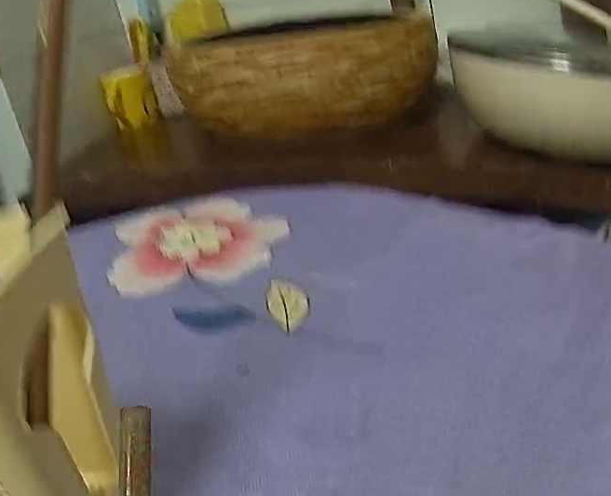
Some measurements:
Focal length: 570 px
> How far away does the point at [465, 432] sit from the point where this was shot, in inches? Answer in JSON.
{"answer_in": 10}
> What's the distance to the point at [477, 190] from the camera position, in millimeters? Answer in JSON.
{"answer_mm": 617}
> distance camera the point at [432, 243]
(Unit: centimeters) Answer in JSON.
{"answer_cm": 44}
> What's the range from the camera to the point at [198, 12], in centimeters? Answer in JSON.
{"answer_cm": 98}
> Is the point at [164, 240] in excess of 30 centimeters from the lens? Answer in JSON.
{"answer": true}
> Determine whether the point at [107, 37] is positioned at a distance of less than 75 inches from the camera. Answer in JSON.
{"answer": true}
